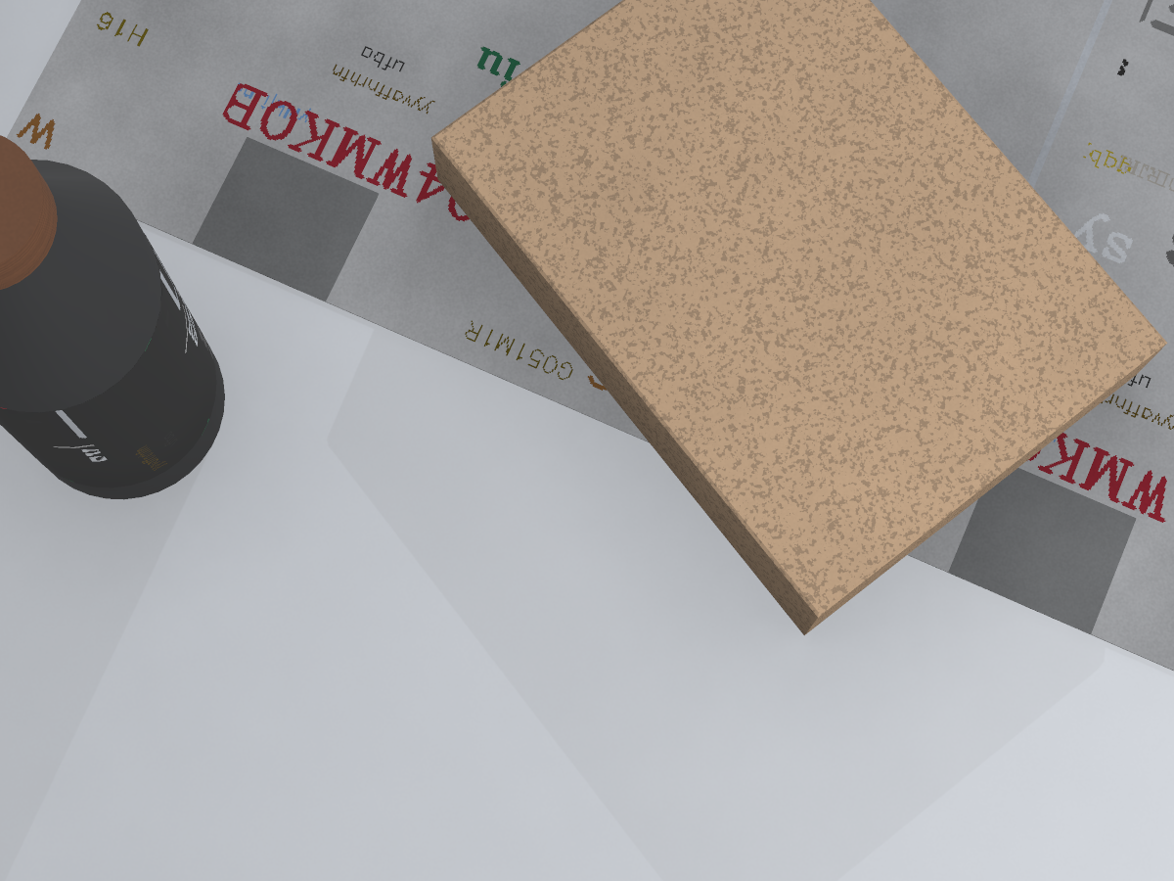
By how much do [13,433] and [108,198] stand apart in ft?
0.247

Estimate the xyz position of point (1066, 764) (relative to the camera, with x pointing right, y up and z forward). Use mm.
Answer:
(124, -84, 557)

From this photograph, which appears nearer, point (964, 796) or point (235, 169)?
point (964, 796)

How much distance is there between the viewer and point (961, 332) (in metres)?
0.549

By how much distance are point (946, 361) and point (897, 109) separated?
6.9 cm

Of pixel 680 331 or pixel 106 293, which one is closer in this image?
pixel 106 293

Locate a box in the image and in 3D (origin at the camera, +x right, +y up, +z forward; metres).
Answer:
(793, 273), at (0.053, 0.043, 0.553)

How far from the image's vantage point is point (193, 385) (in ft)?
1.751

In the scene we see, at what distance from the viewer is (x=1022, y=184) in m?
0.559

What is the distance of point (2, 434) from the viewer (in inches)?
22.63

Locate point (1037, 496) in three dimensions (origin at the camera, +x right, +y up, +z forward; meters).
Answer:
(0.120, -0.015, 0.573)

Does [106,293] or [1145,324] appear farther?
[1145,324]

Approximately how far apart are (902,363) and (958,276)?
2.8cm

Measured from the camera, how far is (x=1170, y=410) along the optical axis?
1.900ft

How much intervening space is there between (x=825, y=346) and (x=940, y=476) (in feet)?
0.145

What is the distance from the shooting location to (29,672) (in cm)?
56.0

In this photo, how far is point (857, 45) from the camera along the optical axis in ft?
1.862

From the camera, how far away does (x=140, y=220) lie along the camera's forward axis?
589mm
